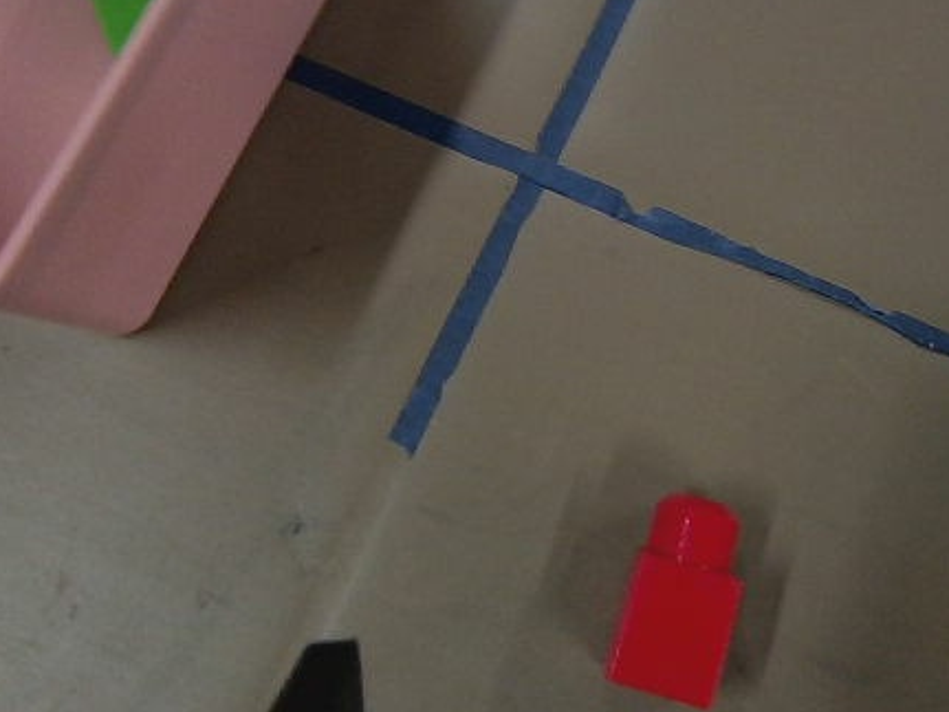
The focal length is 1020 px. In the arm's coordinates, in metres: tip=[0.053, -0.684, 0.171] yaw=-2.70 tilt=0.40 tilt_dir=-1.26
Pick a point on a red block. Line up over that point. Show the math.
Red block: pixel (683, 594)
Going straight down, the gripper lands at: (613, 630)
Gap right in the picture ~ 0.020 m
Gap up in the picture ~ 0.009 m
Picture right, in the arm's axes = (cos(yaw), sin(yaw)) = (cos(-2.70), sin(-2.70)) = (-0.904, -0.427)
Picture up, in the arm's axes = (-sin(yaw), cos(yaw)) = (0.427, -0.904)
Move = gap right * picture right + gap up * picture up = 0.020 * (-0.904, -0.427) + 0.009 * (0.427, -0.904) = (-0.014, -0.017) m
New position = tip + move = (0.053, -0.684) + (-0.014, -0.017) = (0.039, -0.701) m
Distance to move = sqrt((-0.014)**2 + (-0.017)**2) = 0.022 m
Lined up already (within 0.02 m)? 0.022 >= 0.02, so no
